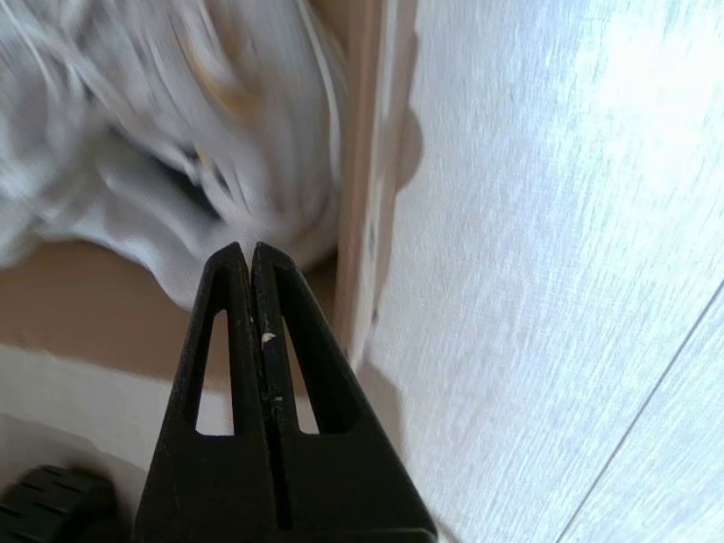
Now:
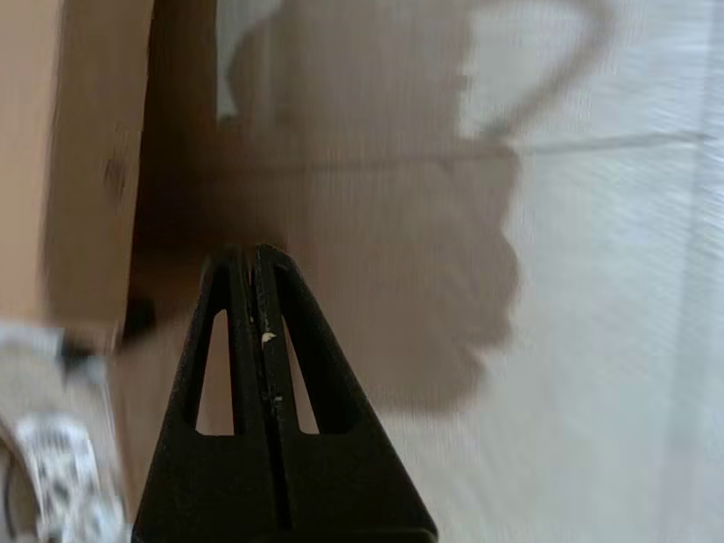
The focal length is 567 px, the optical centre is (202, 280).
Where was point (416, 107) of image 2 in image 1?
out of view
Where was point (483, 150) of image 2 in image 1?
out of view
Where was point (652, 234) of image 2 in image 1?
out of view
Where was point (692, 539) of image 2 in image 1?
out of view
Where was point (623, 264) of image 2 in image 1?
out of view
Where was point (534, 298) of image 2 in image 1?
out of view
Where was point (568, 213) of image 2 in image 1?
out of view
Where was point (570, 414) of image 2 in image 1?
out of view
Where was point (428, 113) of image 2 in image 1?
out of view
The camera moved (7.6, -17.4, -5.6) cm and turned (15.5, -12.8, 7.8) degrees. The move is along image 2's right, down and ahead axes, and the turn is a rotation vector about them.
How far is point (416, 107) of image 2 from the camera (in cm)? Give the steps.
In image 1: out of view, so can't triangulate
Depth by eye ≈ 21.5 cm
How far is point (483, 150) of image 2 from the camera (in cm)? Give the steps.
In image 1: out of view, so can't triangulate
Depth by eye ≈ 20.7 cm
